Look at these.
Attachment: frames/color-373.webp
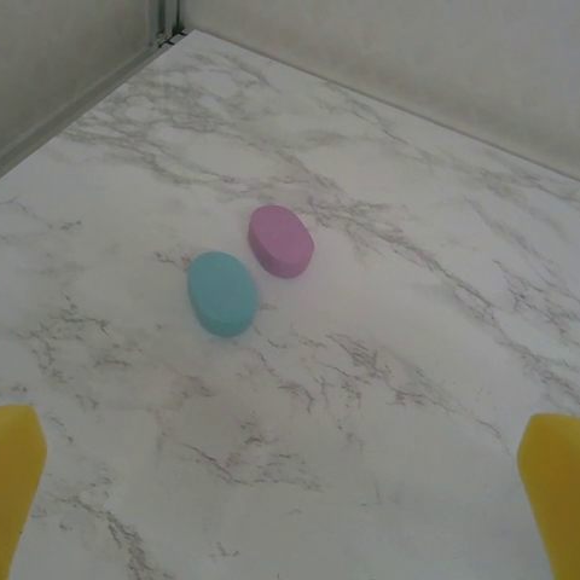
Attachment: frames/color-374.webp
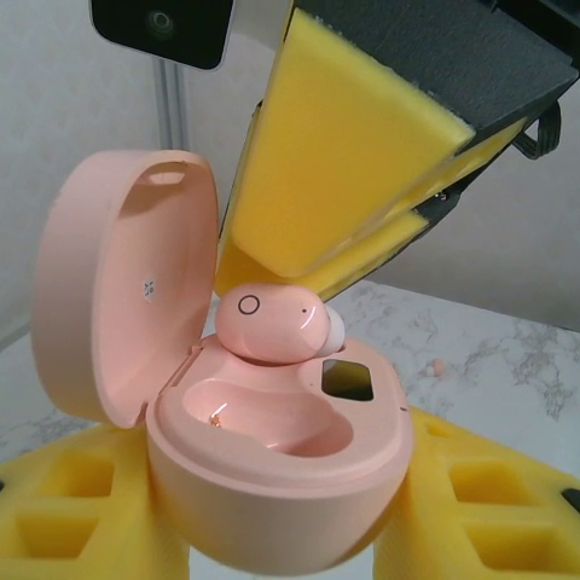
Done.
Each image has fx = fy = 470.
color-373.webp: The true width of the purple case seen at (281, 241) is 43 millimeters.
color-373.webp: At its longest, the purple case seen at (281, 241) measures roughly 61 millimeters.
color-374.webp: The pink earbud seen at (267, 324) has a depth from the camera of 83 millimeters.
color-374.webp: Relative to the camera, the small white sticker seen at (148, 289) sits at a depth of 81 millimeters.
